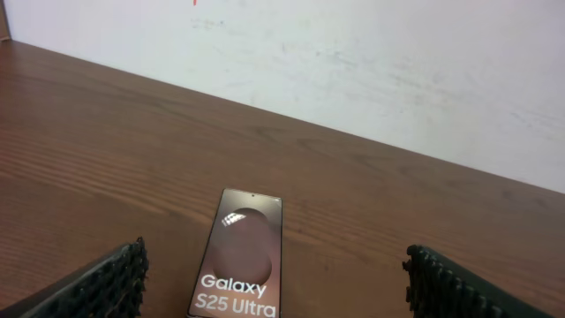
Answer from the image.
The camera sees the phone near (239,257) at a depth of 28 cm.
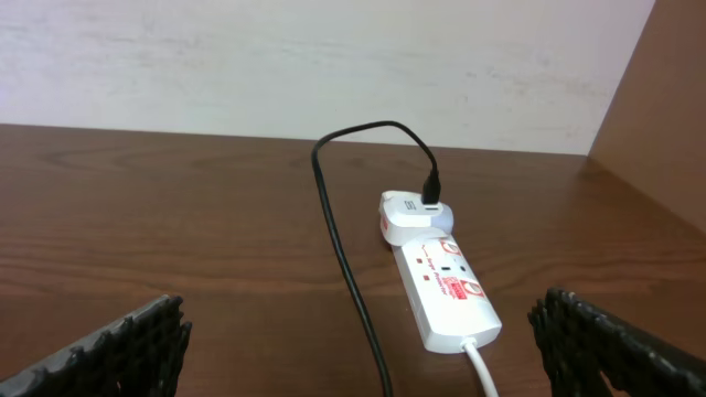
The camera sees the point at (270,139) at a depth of 62 cm.
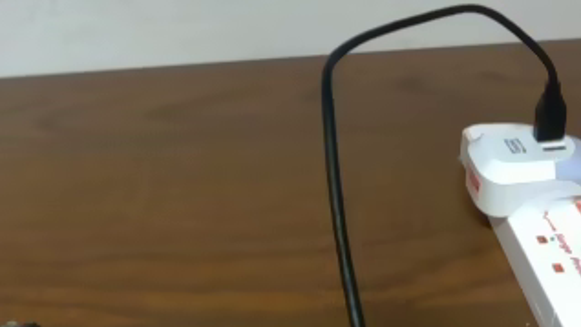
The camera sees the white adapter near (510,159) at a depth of 33 cm.
